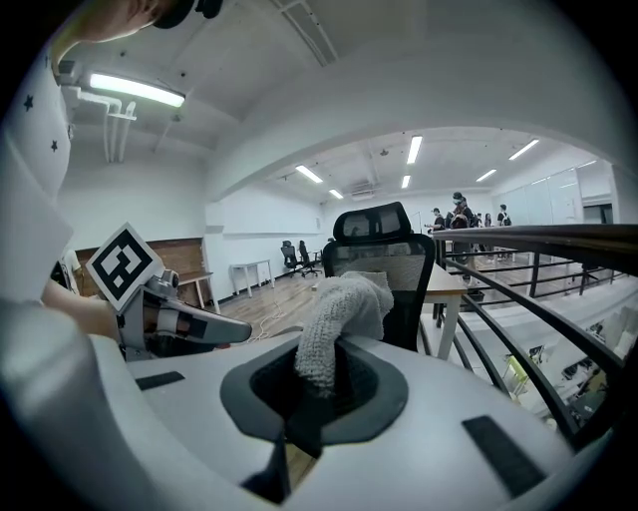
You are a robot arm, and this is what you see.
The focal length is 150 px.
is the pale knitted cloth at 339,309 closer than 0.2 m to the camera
Yes

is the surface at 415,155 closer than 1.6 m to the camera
No

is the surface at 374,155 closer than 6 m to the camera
Yes

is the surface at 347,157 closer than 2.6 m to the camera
No

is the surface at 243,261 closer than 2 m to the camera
No

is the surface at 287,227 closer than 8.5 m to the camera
Yes

